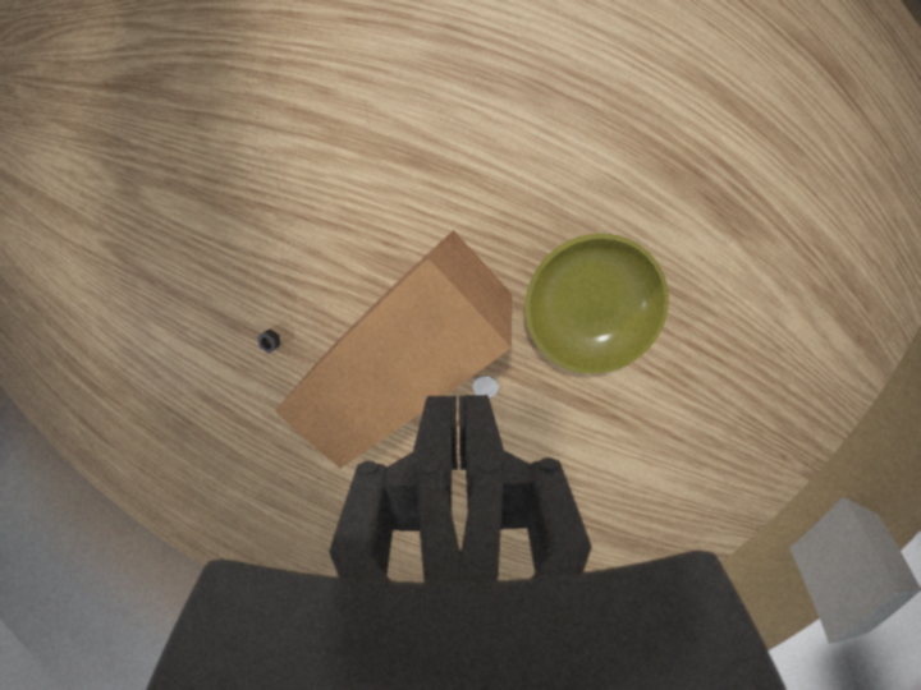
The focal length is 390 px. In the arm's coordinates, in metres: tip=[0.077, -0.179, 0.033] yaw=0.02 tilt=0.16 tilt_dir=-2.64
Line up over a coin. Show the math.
Coin: pixel (485, 386)
Going straight down, the gripper lands at: (472, 350)
Offset right in the picture ≈ 0.002 m
Offset up in the picture ≈ -0.065 m
Picture right, in the arm's axes = (cos(yaw), sin(yaw)) = (cos(0.02), sin(0.02)) = (1.000, 0.020)
Picture up, in the arm's axes = (-sin(yaw), cos(yaw)) = (-0.020, 1.000)
Move = offset right · picture right + offset up · picture up = 0.002 · (1.000, 0.020) + (-0.065) · (-0.020, 1.000) = (0.003, -0.065) m
Goal = tip + move = (0.077, -0.179) + (0.003, -0.065) = (0.080, -0.244) m
Length of the move = √(0.003² + (-0.065)²) = 0.065 m
Already lined up (within 0.02 m)? 0.065 ≥ 0.02, so no
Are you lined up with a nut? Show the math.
Nut: pixel (271, 337)
Going straight down, the gripper lands at: (472, 350)
Offset right in the picture ≈ -0.159 m
Offset up in the picture ≈ -0.031 m, after correcting for the viewing angle (in raw pixels, the point is above the landing spot)
Picture right, in the arm's axes = (cos(yaw), sin(yaw)) = (cos(0.02), sin(0.02)) = (1.000, 0.020)
Picture up, in the arm's axes = (-sin(yaw), cos(yaw)) = (-0.020, 1.000)
Move = offset right · picture right + offset up · picture up = -0.159 · (1.000, 0.020) + (-0.031) · (-0.020, 1.000) = (-0.158, -0.034) m
Goal = tip + move = (0.077, -0.179) + (-0.158, -0.034) = (-0.081, -0.213) m
Length of the move = √((-0.158)² + (-0.034)²) = 0.162 m
Lined up (within 0.02 m)? 0.162 ≥ 0.02, so no
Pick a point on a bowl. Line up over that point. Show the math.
Bowl: pixel (596, 303)
Going straight down, the gripper lands at: (472, 350)
Offset right in the picture ≈ 0.071 m
Offset up in the picture ≈ 0.001 m
Picture right, in the arm's axes = (cos(yaw), sin(yaw)) = (cos(0.02), sin(0.02)) = (1.000, 0.020)
Picture up, in the arm's axes = (-sin(yaw), cos(yaw)) = (-0.020, 1.000)
Move = offset right · picture right + offset up · picture up = 0.071 · (1.000, 0.020) + 0.001 · (-0.020, 1.000) = (0.071, 0.002) m
Goal = tip + move = (0.077, -0.179) + (0.071, 0.002) = (0.148, -0.177) m
Length of the move = √(0.071² + 0.002²) = 0.071 m
Already lined up (within 0.02 m)? 0.071 ≥ 0.02, so no
